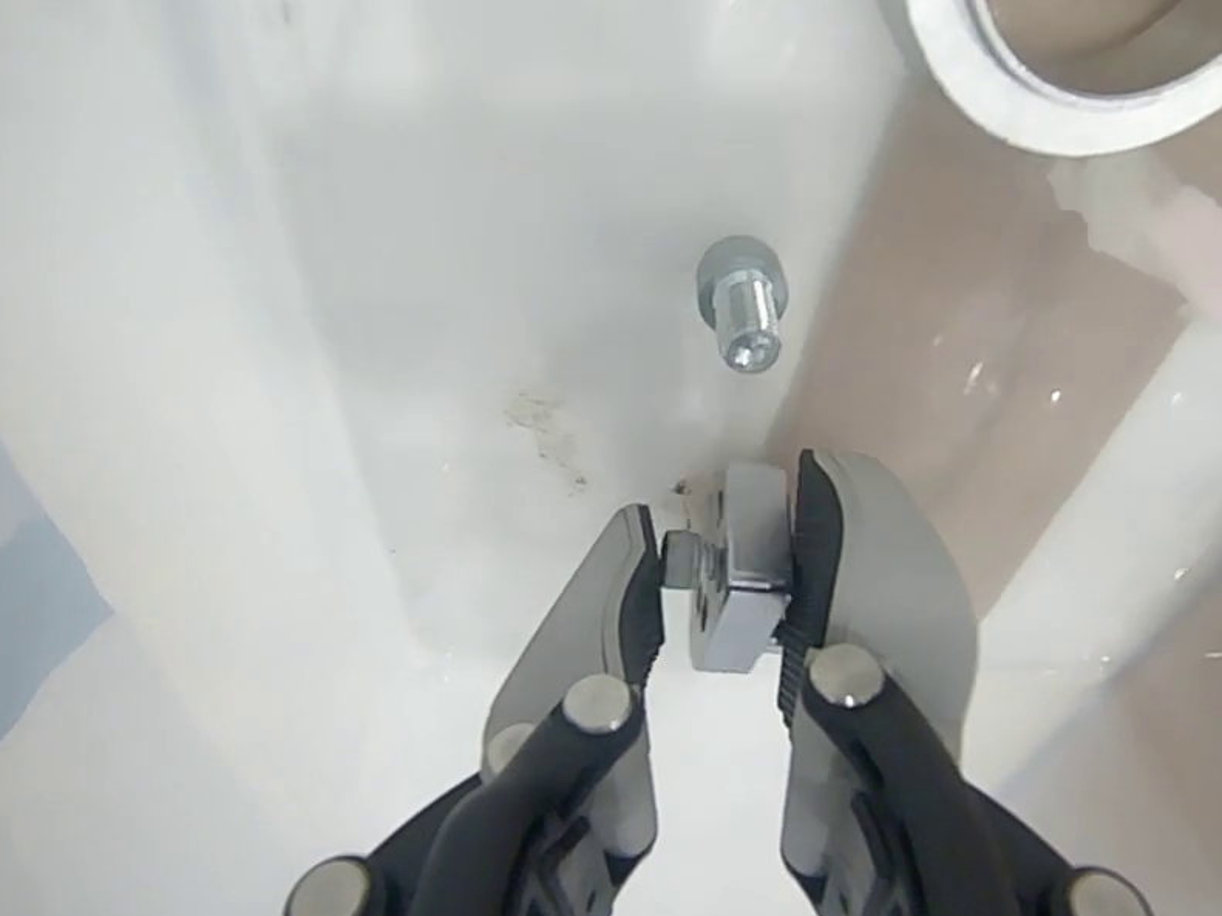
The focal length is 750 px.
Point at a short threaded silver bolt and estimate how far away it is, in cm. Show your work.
Position in the image: (742, 323)
Edges: (739, 235), (747, 374)
Size in pixels = √((747 − 739)² + (374 − 235)²) = 139 px
Actual size ≈ 2.0 cm
Distance = focal length × actual size ÷ size in pixels = 750 × 2.0 ÷ 139 = 10.8 cm
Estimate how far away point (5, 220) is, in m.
0.090
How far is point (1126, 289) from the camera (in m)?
0.116
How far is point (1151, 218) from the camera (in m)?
0.108
